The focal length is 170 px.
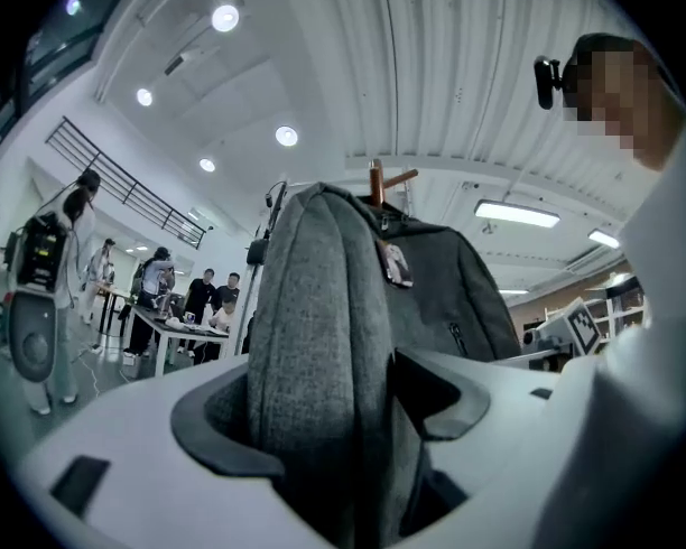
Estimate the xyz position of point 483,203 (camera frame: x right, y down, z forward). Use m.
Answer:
(1.361, -0.682, 1.294)

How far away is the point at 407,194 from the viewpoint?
541 millimetres

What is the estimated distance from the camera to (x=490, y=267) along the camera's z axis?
290.7cm

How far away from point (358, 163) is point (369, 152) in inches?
5.99

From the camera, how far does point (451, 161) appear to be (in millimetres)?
1252

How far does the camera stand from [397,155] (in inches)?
54.05

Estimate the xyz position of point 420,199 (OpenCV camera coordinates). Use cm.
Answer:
(96.9, -92.3, 189.9)

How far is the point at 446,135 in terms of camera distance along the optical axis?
106.8 centimetres

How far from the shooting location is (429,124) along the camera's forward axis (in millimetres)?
1027

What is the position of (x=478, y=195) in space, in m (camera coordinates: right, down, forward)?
(1.602, -0.929, 1.592)

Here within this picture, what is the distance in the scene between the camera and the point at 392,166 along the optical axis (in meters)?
1.35

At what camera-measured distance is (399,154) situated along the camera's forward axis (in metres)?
1.36

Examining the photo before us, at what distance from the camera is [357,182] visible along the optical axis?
0.66 metres
